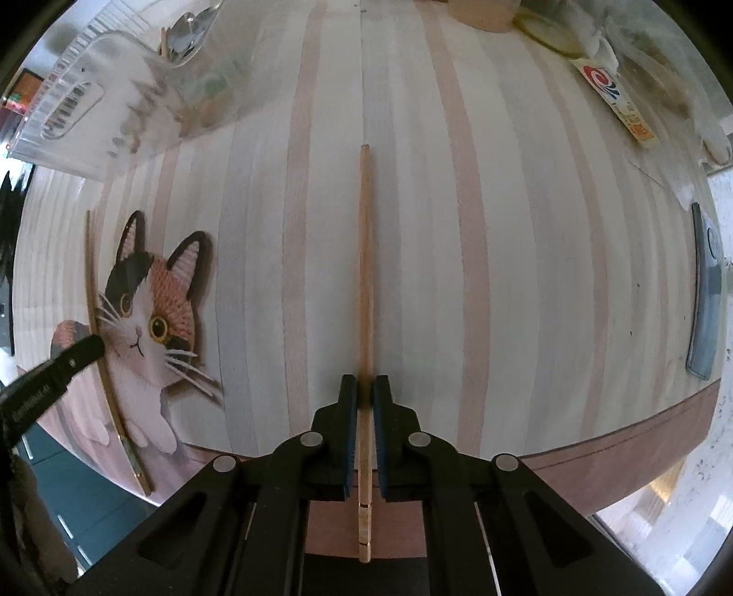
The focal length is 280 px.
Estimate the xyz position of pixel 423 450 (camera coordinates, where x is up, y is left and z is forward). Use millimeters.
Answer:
(-41, -16, 73)

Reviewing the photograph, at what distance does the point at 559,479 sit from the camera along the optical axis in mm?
115

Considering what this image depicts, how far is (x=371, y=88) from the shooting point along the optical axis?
0.393 ft

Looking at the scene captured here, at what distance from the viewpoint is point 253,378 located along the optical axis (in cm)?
13.0

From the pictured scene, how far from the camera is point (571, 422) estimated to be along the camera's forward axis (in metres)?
0.116

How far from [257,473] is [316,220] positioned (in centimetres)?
10.6

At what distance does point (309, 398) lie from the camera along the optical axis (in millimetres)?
129

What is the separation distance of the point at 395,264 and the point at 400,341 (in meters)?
0.034

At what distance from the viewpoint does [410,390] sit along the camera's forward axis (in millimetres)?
123

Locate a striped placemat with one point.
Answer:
[504, 274]

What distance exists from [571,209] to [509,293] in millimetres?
60

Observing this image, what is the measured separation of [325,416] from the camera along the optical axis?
3.76 inches

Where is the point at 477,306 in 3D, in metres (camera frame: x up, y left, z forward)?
(0.001, -0.049, 0.119)

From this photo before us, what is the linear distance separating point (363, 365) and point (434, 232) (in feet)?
0.217

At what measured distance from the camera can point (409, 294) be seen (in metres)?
0.121

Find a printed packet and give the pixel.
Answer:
[614,96]
